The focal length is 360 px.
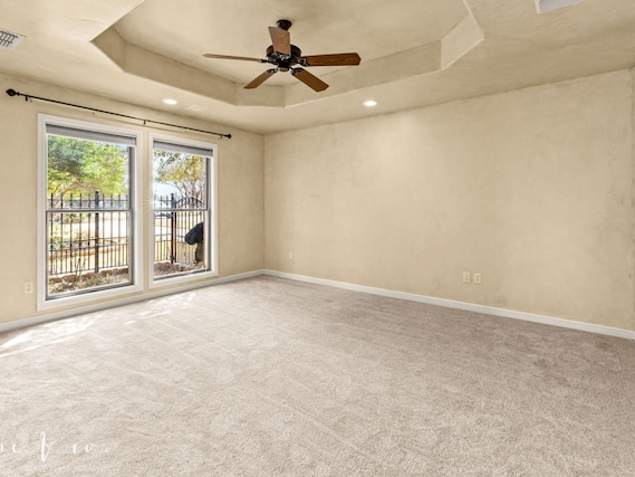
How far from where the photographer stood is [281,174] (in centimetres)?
599

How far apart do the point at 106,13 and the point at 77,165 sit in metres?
2.40

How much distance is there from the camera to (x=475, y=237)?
421cm

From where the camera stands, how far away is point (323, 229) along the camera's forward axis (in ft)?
18.3

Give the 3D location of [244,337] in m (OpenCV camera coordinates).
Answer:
(-0.65, 0.89, 3.21)

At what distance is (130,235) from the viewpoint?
4468 millimetres

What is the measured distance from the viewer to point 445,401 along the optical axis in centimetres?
222

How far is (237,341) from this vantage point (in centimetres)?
313

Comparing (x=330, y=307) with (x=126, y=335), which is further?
(x=330, y=307)

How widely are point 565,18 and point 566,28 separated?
0.17 m

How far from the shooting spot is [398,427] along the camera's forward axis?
195 cm

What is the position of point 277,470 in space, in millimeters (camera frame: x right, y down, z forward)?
(-180, 1032, 1599)

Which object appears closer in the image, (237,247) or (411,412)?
(411,412)

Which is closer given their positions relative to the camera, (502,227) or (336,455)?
(336,455)

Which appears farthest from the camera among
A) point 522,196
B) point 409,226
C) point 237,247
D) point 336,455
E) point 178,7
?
point 237,247

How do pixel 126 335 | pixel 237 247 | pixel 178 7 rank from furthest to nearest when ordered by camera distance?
pixel 237 247
pixel 126 335
pixel 178 7

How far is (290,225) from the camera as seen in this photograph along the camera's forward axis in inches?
234

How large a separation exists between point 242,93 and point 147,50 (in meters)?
1.18

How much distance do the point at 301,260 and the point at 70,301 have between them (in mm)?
3174

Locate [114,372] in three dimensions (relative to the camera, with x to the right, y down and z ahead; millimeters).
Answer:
(-1442, 950, 2505)

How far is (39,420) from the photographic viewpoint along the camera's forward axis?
1.92 m

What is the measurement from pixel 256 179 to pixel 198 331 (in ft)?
10.8

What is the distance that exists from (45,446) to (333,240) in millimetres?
4188
